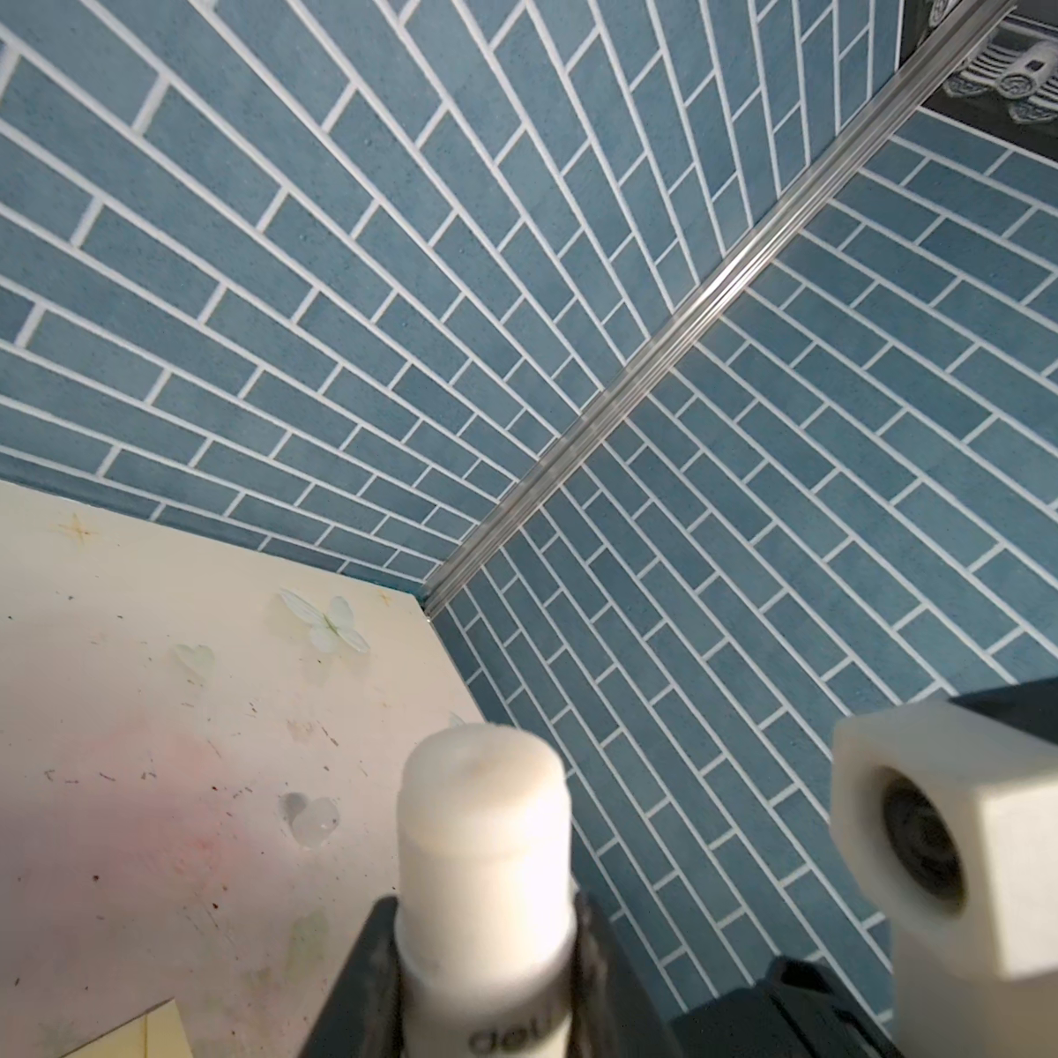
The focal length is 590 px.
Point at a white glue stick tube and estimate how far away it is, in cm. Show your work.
Location: (483, 927)
Opposite edges: (398, 891), (571, 891)
Span in the image = 571 - 398 = 173 px
Physical span ~ 2.2 cm
Distance = focal length * physical span / span in the image = 590 * 2.2 / 173 = 7.5 cm
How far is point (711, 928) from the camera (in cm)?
64.4
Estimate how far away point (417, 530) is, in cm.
80.3
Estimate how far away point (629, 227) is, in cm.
62.6
